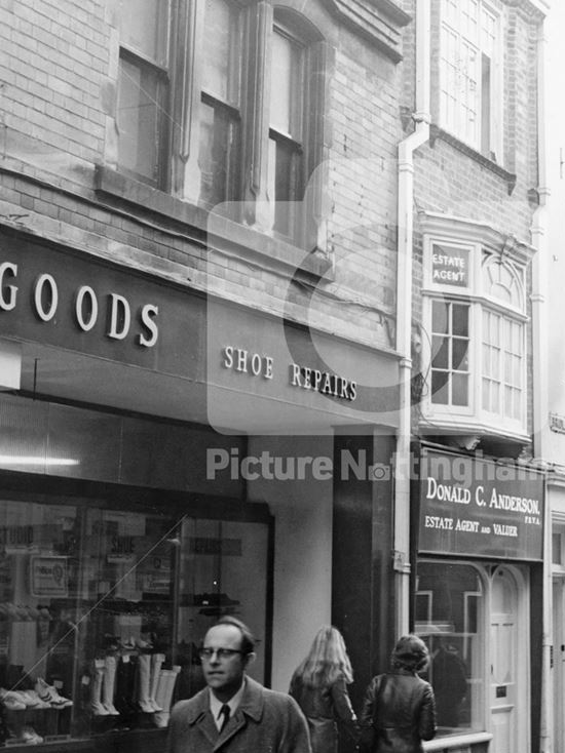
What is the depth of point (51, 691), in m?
10.492
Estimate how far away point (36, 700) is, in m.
10.320
